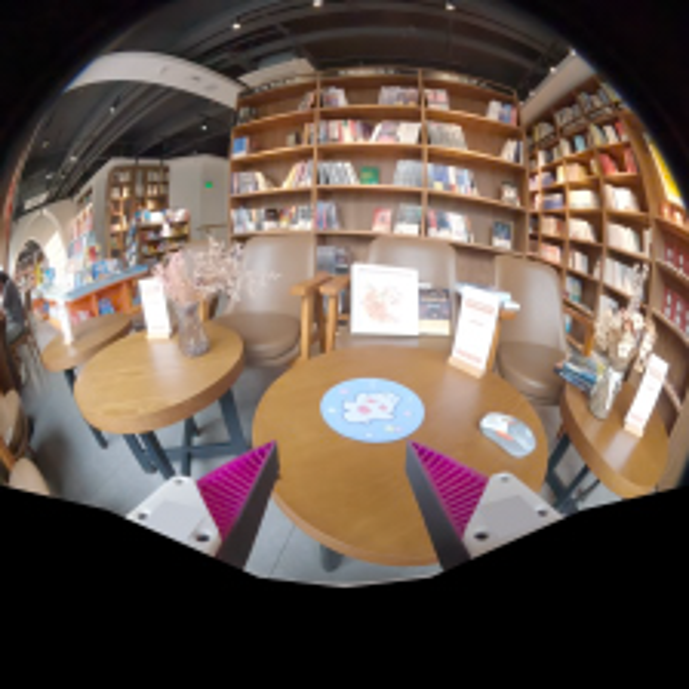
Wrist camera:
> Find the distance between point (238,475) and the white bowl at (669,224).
No white bowl in view, so I can't say.
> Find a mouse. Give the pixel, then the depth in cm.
(509,435), 39.2 cm
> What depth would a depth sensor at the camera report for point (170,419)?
About 46.6 cm.
